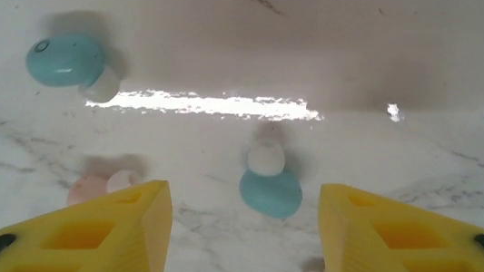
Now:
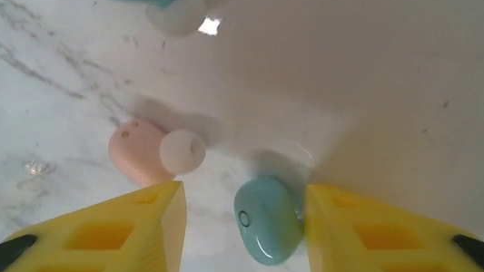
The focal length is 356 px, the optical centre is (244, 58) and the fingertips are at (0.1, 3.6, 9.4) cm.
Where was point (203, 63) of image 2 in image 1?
[125, 117]
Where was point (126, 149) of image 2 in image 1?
[82, 197]
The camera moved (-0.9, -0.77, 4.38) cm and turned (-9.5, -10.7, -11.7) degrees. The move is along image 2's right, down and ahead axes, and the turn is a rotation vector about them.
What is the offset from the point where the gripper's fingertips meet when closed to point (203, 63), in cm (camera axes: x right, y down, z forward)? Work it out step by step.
Match in image 1: (125, 117)
Lens distortion: small
Corrected for the turn = (125, 117) rotated by (9.5, 10.7, 11.7) degrees = (193, 39)
Shift in y = 39 - 63 = -24 px
Pixels from centre = 39 - 58 = -19 px
Depth = (focal length · move down - pixels from centre · move ahead) / shift = (356 · (-0.77) - (-19) · 4.38) / (-24) = (-274.12 - (-83.22)) / (-24) = -190.9 / (-24) = 8.0 cm
Right of the camera = (x - centre x) · depth / focal length = (203 - 244) · 8.0 / 356 = -0.9 cm
Down from the camera = (y - centre y) · depth / focal length = (63 - 58) · 8.0 / 356 = 0.1 cm
Offset = (right, down, depth) - fingertips = (-0.9, 0.1, 8.0) - (0.1, 3.6, 9.4) = (-1.0, -3.5, -1.4) cm
Between the fingers? no
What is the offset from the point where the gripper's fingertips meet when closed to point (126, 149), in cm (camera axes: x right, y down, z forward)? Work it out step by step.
Match in image 1: (82, 197)
Lens distortion: small
Corrected for the turn = (82, 197) rotated by (9.5, 10.7, 11.7) degrees = (145, 101)
Shift in y = 101 - 149 = -48 px
Pixels from centre = 101 - 58 = 43 px
Depth = (focal length · move down - pixels from centre · move ahead) / shift = (356 · (-0.77) - 43 · 4.38) / (-48) = (-274.12 - 188.34) / (-48) = -462.46 / (-48) = 9.6 cm
Right of the camera = (x - centre x) · depth / focal length = (126 - 244) · 9.6 / 356 = -3.2 cm
Down from the camera = (y - centre y) · depth / focal length = (149 - 58) · 9.6 / 356 = 2.5 cm
Offset = (right, down, depth) - fingertips = (-3.2, 2.5, 9.6) - (0.1, 3.6, 9.4) = (-3.3, -1.1, 0.2) cm
Between the fingers? maybe
